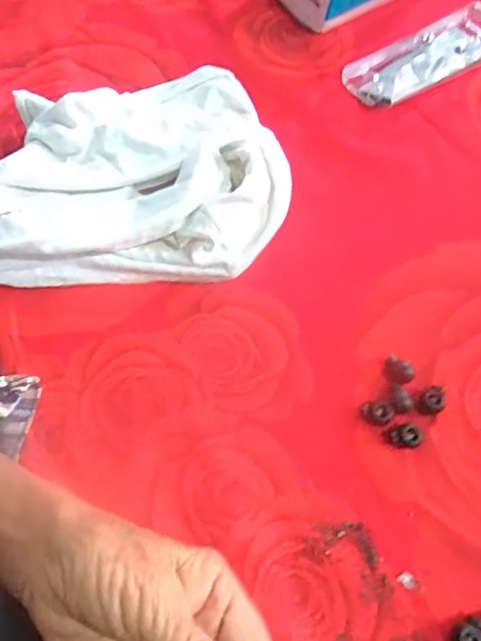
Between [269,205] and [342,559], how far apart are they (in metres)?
0.23

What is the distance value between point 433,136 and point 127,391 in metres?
0.32

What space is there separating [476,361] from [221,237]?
0.19 meters

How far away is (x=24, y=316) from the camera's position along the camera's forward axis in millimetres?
351

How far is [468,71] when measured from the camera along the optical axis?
0.45 meters

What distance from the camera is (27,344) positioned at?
0.34m

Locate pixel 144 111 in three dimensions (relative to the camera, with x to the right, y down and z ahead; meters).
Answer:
(-0.075, -0.163, 0.389)

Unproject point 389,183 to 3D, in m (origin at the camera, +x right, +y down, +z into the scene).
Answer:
(0.116, -0.108, 0.409)

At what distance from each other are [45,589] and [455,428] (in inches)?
10.04

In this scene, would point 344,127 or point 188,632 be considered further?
point 344,127

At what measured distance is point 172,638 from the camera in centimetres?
20.1

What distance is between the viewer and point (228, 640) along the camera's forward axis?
0.722ft

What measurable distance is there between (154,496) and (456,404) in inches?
7.92

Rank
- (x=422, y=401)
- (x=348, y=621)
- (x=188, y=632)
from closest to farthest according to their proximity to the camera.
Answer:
(x=188, y=632) → (x=348, y=621) → (x=422, y=401)

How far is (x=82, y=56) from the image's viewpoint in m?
0.45

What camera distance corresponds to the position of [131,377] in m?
0.34

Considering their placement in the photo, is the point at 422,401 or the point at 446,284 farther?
the point at 446,284

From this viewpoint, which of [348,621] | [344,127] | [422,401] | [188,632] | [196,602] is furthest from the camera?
[344,127]

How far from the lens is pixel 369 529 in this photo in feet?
1.05

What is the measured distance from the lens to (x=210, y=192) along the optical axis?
0.34m

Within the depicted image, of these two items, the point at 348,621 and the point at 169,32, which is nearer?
the point at 348,621

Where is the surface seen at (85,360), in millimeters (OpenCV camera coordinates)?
(-104, 27, 343)
